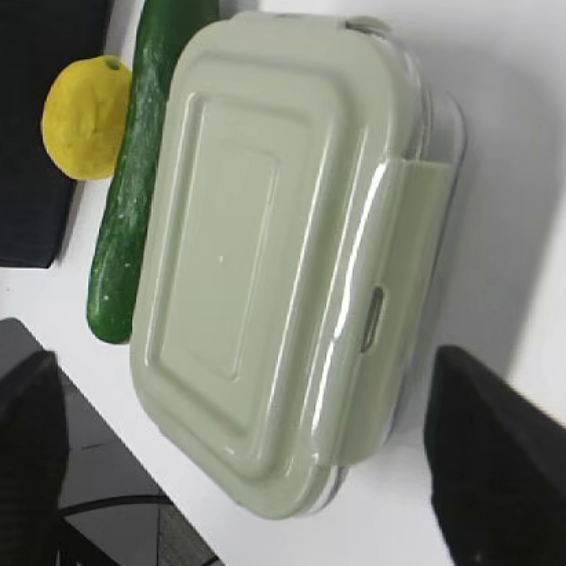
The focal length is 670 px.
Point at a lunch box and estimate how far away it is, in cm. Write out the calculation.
Location: (260, 251)
Edges: (248, 509), (335, 18)
Apparent span = sqrt((335 - 248)**2 + (509 - 18)**2) = 499 px
Physical span ~ 14.4 cm
Distance = focal length * physical span / apparent span = 670 * 14.4 / 499 = 19.3 cm
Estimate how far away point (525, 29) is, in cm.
19.5
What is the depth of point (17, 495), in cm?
9.7
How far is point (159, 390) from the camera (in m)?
0.235
